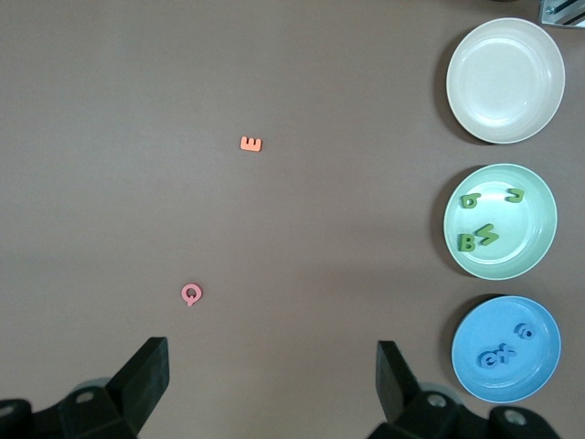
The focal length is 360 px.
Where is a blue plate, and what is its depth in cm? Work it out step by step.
Location: (506, 342)
Edge pixels: (452, 349), (560, 349)
Span in pixels = 560 - 452 = 108 px
Real span ≈ 19.6 cm
Depth = focal length · real span / span in pixels = 360 · 19.6 / 108 = 65.3 cm
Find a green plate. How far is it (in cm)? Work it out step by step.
Location: (500, 229)
Edge pixels: (458, 263), (542, 179)
Span in pixels = √((542 - 458)² + (263 - 179)²) = 119 px
Real span ≈ 19.8 cm
Depth = focal length · real span / span in pixels = 360 · 19.8 / 119 = 59.9 cm
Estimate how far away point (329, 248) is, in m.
0.608
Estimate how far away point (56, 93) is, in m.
0.560
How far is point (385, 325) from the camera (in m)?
0.628
